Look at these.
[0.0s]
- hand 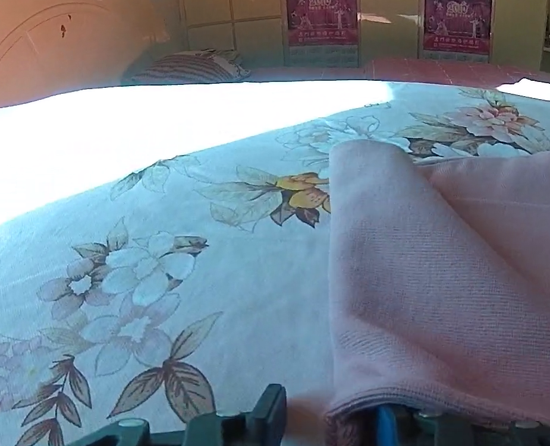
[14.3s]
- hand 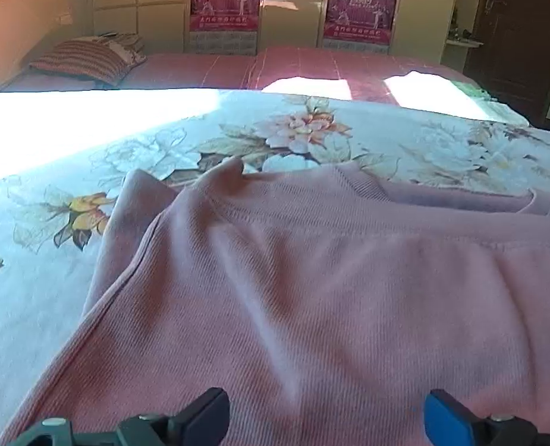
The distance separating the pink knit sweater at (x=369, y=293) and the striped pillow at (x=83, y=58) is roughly 1692 millimetres.
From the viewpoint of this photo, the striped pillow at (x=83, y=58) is 1547 millimetres away.
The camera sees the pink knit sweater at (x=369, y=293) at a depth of 235 millimetres.
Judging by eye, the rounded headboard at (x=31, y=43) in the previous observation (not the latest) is 1139 millimetres from the camera.
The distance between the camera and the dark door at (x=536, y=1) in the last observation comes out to 2574 millimetres.
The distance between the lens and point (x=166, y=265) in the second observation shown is 250 millimetres.
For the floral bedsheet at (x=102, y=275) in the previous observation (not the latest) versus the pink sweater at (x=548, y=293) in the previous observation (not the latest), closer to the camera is the pink sweater.
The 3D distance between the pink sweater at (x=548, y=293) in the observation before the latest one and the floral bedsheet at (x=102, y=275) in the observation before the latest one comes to 227 millimetres.
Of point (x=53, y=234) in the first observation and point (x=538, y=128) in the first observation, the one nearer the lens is point (x=53, y=234) in the first observation.
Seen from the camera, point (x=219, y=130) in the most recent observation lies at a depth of 429 millimetres.
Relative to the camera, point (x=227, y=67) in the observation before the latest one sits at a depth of 1778 millimetres.
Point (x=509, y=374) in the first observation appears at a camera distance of 138 millimetres.
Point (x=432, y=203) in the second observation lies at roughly 324 millimetres from the camera.
